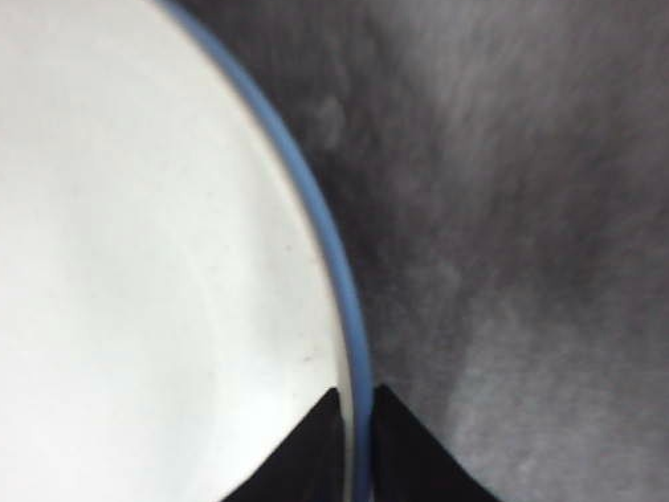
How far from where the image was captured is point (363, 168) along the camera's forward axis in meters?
0.158

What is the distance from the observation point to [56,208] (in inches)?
6.46

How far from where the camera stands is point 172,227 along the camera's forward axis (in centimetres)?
15.2

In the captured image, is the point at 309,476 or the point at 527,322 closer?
the point at 309,476

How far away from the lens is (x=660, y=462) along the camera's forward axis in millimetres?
139

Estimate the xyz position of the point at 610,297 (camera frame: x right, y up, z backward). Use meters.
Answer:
(0.066, -0.011, -0.142)

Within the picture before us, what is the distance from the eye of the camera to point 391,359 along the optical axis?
0.516 feet

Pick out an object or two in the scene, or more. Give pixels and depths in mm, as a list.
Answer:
- blue plate (343, 278): 117 mm
- white plate (96, 278): 164 mm

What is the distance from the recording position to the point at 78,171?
15.9cm

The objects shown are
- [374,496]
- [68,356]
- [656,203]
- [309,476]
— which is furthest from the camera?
[68,356]

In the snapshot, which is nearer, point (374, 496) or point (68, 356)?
point (374, 496)

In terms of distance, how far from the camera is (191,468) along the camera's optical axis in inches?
6.04

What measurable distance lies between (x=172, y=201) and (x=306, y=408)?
6.1 cm

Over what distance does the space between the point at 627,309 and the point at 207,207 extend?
0.341ft

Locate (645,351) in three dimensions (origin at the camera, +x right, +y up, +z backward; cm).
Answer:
(7.4, -2.4, -14.0)

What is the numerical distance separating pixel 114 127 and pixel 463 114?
8.7cm

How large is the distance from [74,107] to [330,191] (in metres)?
0.068

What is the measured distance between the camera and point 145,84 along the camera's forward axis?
0.146 m
